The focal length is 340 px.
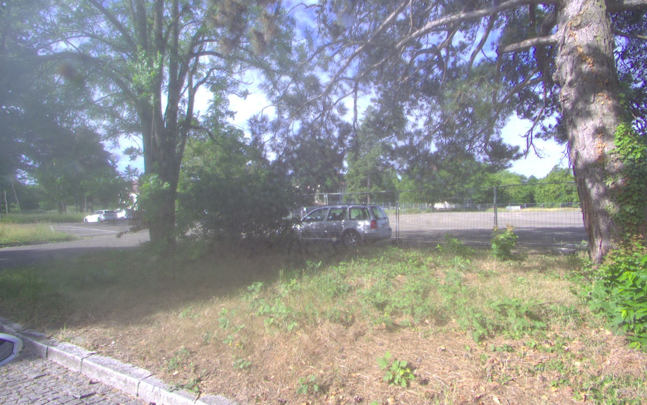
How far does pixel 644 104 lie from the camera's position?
918cm

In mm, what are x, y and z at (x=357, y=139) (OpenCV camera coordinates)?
(920, -1640, 9233)

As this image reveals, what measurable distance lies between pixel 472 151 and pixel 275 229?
7.43 metres

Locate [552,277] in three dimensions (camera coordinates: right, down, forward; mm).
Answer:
(3664, 1149, 5427)

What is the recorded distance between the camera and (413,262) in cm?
619

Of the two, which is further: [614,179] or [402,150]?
[402,150]

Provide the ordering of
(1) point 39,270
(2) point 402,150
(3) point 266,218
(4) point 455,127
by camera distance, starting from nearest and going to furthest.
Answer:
(1) point 39,270 → (3) point 266,218 → (4) point 455,127 → (2) point 402,150

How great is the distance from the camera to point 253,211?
8.63 metres

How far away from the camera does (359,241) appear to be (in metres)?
10.8

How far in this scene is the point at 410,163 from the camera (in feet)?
46.6

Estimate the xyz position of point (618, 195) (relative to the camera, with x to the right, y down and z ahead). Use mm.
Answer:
(3824, -87, 4413)

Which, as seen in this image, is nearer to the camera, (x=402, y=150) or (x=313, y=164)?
(x=313, y=164)

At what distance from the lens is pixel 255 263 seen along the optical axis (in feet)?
27.2

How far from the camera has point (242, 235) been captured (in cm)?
931

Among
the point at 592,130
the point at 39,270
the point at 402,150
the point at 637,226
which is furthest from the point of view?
the point at 402,150

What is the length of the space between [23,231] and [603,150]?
2206cm

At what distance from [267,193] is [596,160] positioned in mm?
6695

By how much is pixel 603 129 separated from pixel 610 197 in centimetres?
90

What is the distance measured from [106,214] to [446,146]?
39.8 m

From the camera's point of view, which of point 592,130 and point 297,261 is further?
point 297,261

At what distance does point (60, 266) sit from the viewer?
7550 millimetres

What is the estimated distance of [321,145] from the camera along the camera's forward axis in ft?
28.0

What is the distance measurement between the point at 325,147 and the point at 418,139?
4.92 meters
